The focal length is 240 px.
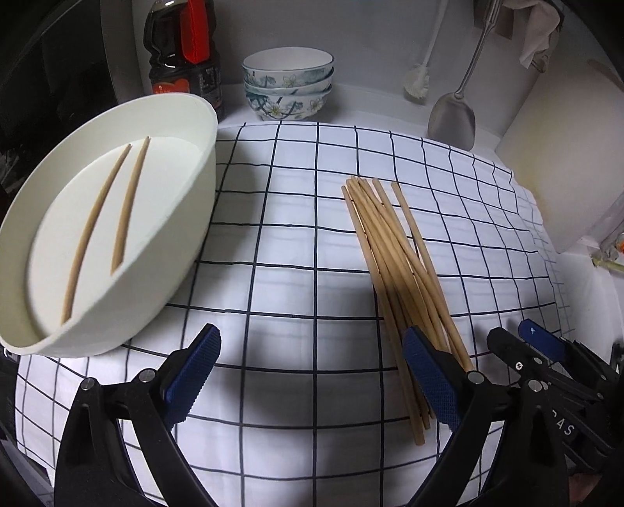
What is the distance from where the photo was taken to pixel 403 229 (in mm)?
213

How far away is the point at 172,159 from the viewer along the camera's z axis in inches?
7.91

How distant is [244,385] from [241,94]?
38.9cm

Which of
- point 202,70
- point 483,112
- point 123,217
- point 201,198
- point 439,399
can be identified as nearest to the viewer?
point 439,399

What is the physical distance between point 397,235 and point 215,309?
16.4 centimetres

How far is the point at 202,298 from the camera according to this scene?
0.532 feet

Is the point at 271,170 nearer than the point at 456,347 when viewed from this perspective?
No

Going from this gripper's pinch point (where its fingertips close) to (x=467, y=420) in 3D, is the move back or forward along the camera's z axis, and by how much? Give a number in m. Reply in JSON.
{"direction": "back", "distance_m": 0.084}

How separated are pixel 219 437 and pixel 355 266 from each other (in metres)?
0.16

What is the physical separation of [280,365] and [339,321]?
0.170ft

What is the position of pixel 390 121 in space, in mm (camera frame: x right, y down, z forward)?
(133, -238, 343)

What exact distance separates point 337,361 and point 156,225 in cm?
13.7

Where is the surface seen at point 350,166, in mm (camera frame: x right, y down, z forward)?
(42, -104, 250)

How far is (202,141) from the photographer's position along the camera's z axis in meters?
0.20

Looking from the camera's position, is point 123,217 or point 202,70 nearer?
point 123,217

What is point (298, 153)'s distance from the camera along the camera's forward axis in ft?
0.80

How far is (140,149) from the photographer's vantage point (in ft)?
0.68

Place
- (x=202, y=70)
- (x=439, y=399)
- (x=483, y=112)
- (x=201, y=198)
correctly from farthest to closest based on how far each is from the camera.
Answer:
(x=483, y=112)
(x=202, y=70)
(x=201, y=198)
(x=439, y=399)

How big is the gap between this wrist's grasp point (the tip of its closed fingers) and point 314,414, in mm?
64

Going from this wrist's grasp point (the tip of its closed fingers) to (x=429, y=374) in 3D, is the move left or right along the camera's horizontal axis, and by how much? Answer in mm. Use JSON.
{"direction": "right", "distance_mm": 47}

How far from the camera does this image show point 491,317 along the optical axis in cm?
18.1

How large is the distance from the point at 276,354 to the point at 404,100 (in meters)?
0.42

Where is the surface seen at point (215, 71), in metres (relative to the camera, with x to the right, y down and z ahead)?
(-0.126, -0.247, 0.220)

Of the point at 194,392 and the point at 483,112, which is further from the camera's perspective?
the point at 483,112

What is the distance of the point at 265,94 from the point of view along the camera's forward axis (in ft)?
0.74

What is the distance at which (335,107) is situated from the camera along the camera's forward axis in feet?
1.11

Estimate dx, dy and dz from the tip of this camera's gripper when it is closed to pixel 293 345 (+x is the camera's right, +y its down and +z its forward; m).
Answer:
(-0.012, 0.022, 0.024)
